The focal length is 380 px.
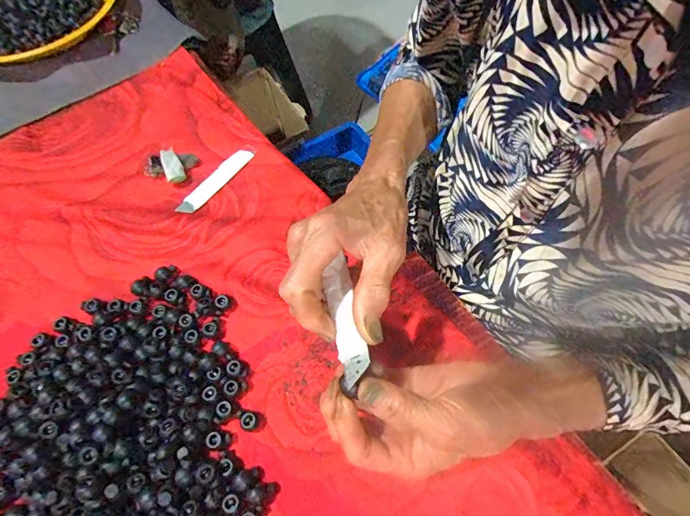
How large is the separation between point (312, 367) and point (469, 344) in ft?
0.440

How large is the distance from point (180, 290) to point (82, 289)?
0.093m

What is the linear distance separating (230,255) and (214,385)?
0.120m

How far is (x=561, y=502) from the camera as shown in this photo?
0.885ft

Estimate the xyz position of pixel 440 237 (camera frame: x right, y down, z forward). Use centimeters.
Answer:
(9.9, -2.1, 39.3)

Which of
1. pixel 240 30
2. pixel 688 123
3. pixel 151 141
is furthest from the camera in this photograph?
pixel 240 30

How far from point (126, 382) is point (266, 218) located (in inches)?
7.42

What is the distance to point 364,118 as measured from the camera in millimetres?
1103

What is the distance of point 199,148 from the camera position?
0.429m

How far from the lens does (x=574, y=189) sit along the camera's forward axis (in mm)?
234

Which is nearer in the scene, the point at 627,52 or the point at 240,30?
the point at 627,52

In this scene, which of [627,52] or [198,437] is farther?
[198,437]

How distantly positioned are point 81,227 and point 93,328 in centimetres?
12.4

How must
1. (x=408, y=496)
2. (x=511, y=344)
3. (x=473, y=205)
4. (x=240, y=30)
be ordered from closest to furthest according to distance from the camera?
(x=408, y=496) < (x=473, y=205) < (x=511, y=344) < (x=240, y=30)

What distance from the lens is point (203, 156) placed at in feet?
1.393

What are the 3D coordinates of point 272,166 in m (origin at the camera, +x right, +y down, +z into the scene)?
(-0.080, -0.100, 0.415)

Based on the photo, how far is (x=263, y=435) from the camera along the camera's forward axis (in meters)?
0.304

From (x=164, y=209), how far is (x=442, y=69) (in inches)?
12.23

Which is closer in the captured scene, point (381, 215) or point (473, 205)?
point (381, 215)

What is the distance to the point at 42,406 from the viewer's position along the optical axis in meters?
0.284

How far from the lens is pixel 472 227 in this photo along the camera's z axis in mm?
344

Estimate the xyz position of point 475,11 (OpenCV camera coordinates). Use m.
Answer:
(0.093, -0.177, 0.272)

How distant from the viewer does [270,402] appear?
31.4 cm
